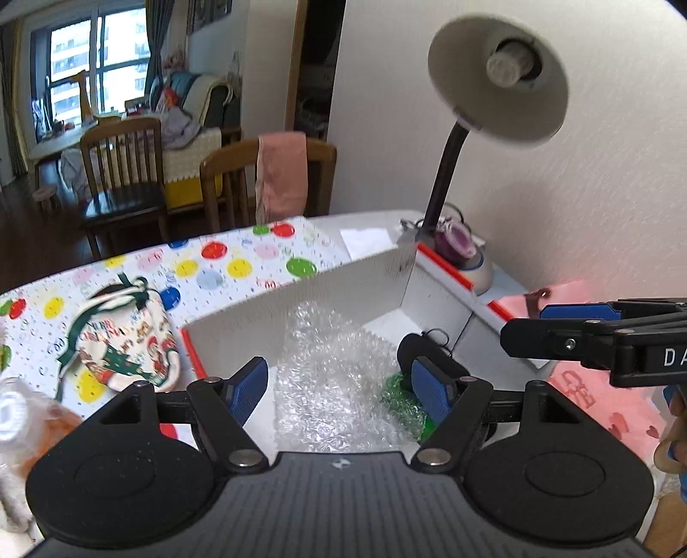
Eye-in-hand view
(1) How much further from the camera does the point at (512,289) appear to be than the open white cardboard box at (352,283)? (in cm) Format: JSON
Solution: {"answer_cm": 17.5}
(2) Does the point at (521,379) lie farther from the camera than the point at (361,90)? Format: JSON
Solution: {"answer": false}
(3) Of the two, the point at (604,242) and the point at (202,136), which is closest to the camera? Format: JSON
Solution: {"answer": "point at (604,242)"}
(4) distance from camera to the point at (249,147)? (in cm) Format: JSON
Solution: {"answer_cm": 87.8}
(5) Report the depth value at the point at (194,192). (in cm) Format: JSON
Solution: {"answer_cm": 168.3}
